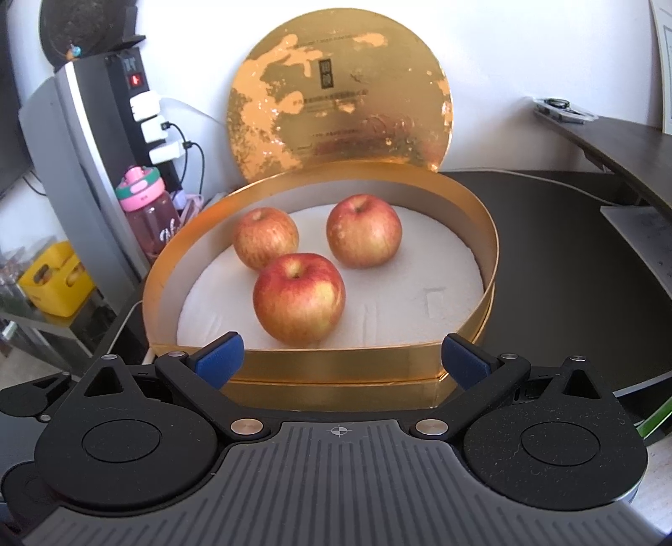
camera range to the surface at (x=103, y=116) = 0.382 m
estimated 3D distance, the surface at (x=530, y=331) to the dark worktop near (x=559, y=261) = 0.129 m
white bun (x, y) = not found
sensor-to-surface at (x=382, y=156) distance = 0.443 m
